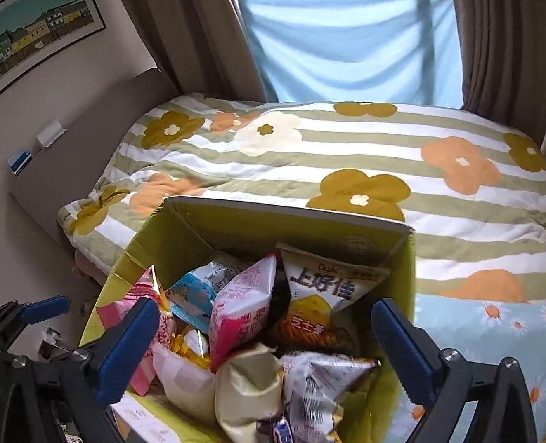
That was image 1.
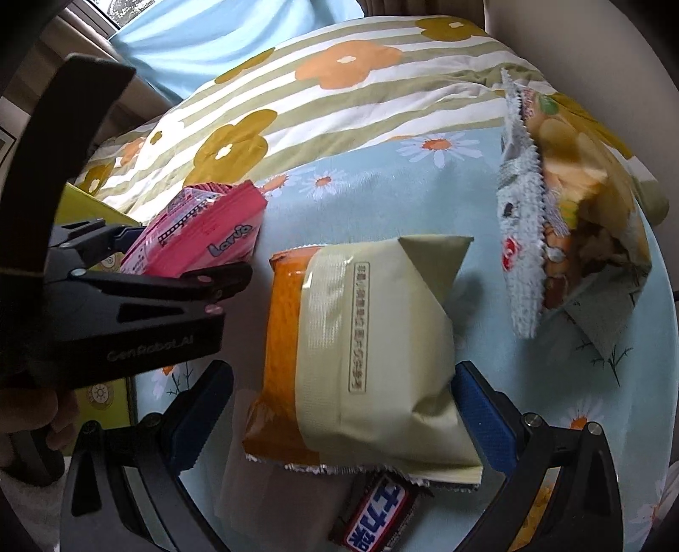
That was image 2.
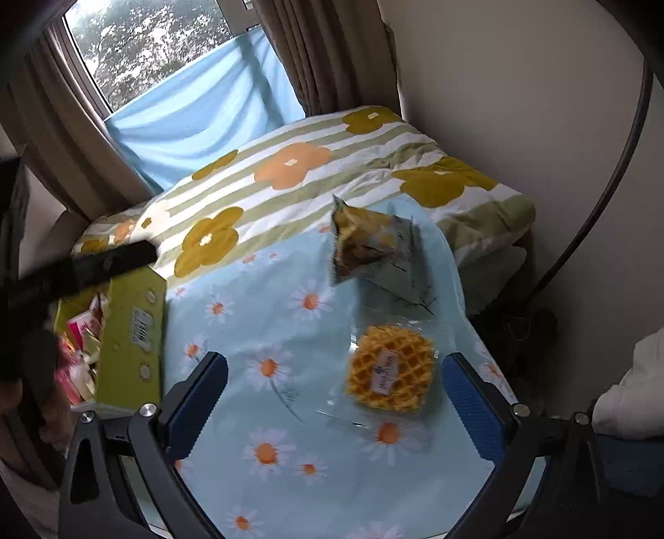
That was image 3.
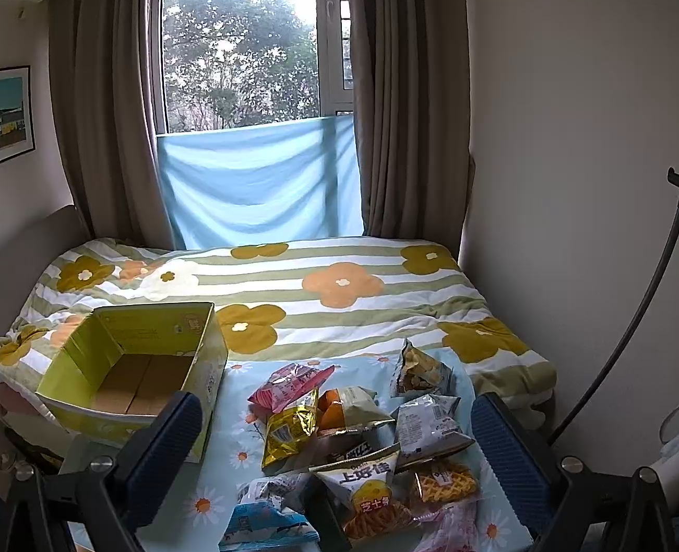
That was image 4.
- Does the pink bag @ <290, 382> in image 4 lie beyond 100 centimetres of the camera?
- No
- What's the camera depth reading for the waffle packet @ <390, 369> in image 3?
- Approximately 22.5 centimetres
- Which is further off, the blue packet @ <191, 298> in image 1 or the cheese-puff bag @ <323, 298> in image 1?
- The blue packet
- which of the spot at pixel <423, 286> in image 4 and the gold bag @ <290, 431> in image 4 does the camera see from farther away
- The spot at pixel <423, 286> in image 4
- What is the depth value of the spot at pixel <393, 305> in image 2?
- Approximately 8.3 centimetres
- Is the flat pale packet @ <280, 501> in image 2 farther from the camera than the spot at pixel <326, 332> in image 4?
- No
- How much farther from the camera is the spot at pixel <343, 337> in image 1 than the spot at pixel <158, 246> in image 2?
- 11.9 centimetres
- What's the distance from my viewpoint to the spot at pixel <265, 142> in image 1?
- Approximately 92.7 centimetres
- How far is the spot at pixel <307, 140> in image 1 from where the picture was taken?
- Approximately 88.8 centimetres
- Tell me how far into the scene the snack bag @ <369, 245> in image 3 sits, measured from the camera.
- Approximately 25.8 centimetres
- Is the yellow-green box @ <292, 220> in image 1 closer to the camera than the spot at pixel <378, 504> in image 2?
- No
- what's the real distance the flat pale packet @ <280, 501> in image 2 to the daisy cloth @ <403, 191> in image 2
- Approximately 19.0 centimetres
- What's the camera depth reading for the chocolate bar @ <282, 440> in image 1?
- Approximately 14.5 centimetres
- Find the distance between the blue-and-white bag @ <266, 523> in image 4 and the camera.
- Approximately 26.2 centimetres
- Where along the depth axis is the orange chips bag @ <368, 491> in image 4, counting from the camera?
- Approximately 29.7 centimetres
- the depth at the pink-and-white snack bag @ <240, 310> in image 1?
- Approximately 20.4 centimetres
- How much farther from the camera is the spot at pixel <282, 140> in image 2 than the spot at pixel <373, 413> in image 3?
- 24.2 centimetres
